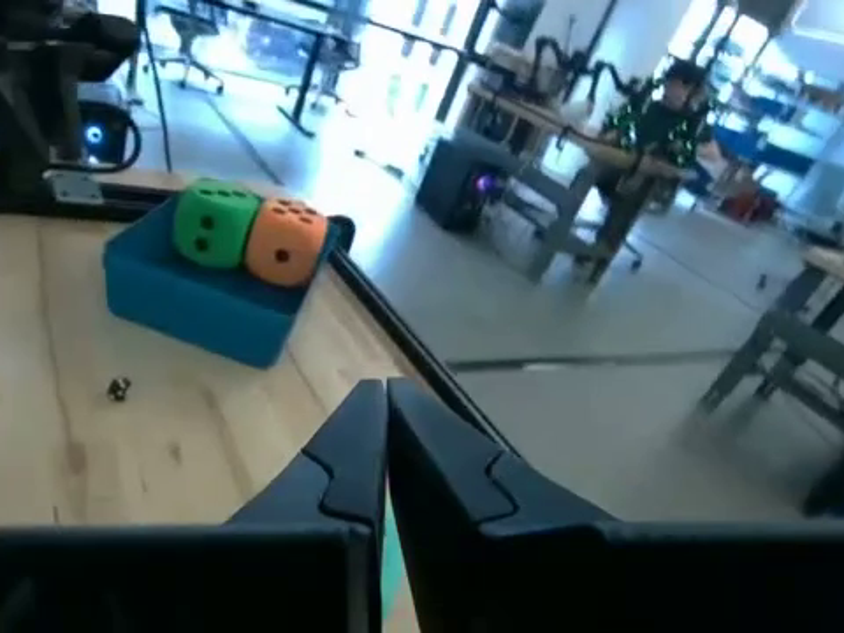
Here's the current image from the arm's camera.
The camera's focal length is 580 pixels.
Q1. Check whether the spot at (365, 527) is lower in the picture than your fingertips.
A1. Yes.

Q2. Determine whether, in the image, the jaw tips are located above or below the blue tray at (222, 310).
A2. Below.

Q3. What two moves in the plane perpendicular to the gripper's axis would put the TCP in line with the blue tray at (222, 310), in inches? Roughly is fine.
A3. 4 inches left, 5 inches down.

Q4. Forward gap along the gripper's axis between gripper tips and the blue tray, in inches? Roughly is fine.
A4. 15 inches.

